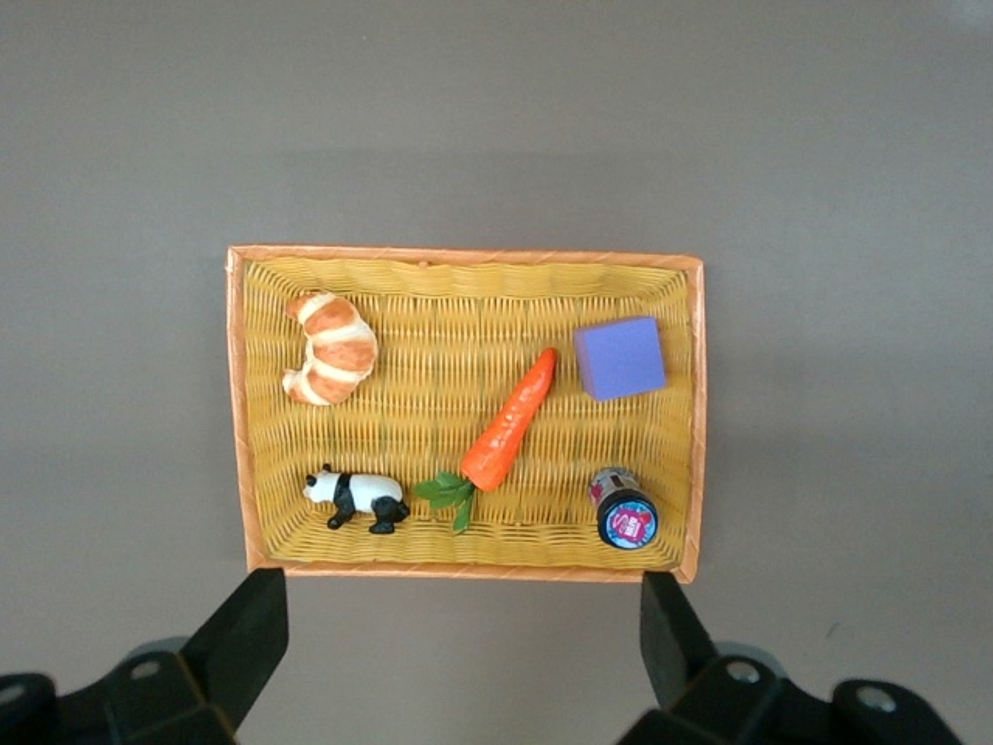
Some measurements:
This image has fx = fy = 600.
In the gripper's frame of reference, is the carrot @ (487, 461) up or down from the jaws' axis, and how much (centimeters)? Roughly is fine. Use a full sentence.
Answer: The TCP, moving up or down in the tool frame to center on the carrot @ (487, 461), needs to go 4 cm down.
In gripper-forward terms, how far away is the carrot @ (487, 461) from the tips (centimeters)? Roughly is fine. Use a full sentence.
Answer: The approach-axis offset between the TCP and the carrot @ (487, 461) is 37 cm.
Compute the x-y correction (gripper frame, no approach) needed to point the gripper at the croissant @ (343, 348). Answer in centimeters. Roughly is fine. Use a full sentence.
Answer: The in-plane displacement from the gripper axis to the croissant @ (343, 348) amounts to 12 cm to the left and 6 cm up.
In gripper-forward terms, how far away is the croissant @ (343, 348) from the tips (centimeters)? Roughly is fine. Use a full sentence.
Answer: The approach-axis offset between the TCP and the croissant @ (343, 348) is 35 cm.
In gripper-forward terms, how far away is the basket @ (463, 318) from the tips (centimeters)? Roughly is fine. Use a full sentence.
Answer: The approach-axis offset between the TCP and the basket @ (463, 318) is 40 cm.
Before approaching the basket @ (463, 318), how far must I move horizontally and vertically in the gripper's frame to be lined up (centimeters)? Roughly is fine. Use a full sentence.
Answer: Aligning the claw with the basket @ (463, 318) in the tool frame takes 3 cm to the left and 8 cm up.
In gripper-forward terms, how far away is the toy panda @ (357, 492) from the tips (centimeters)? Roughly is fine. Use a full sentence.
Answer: The approach-axis offset between the TCP and the toy panda @ (357, 492) is 38 cm.
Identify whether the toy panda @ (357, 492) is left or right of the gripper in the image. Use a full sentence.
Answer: Relative to my fingers, the toy panda @ (357, 492) is on my left.
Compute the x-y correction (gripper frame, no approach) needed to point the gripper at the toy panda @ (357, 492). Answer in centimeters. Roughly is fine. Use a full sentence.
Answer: The alignment correction needed for the toy panda @ (357, 492) in the tool frame is 12 cm to the left and 7 cm down.
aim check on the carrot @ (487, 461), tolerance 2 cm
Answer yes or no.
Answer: No.
